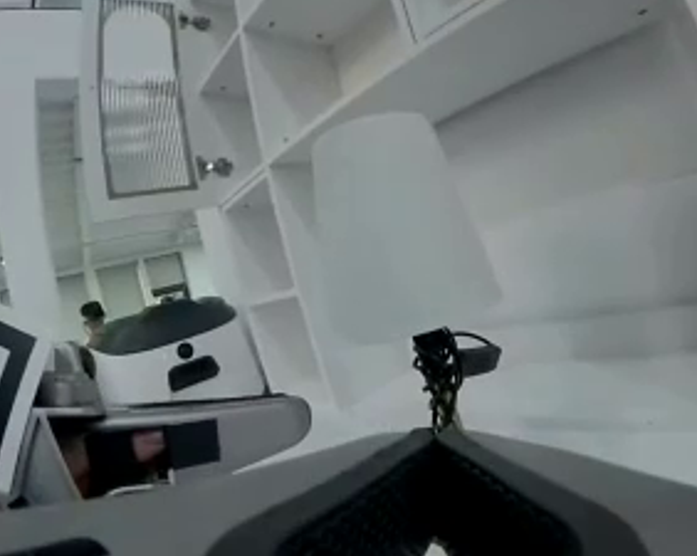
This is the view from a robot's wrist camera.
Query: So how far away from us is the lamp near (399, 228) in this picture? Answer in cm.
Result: The lamp near (399, 228) sits about 27.6cm away.
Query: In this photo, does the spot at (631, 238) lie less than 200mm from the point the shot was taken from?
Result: no
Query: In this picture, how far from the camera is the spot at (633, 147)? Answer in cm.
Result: The depth is 43.1cm.
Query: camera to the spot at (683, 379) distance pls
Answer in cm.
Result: Roughly 36.9cm from the viewpoint.
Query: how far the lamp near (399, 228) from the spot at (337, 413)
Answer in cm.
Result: It's about 57.9cm.
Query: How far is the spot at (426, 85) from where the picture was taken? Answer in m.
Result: Somewhere near 0.508m.
